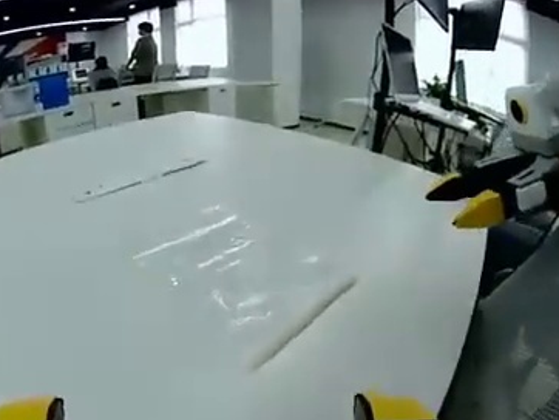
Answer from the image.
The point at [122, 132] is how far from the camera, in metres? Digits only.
0.988
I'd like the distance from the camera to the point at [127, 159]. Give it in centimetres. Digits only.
70.6
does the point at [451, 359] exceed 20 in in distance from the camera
no
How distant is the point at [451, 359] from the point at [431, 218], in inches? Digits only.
13.2
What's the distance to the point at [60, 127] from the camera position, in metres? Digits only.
1.897
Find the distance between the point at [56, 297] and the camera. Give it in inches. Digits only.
11.0
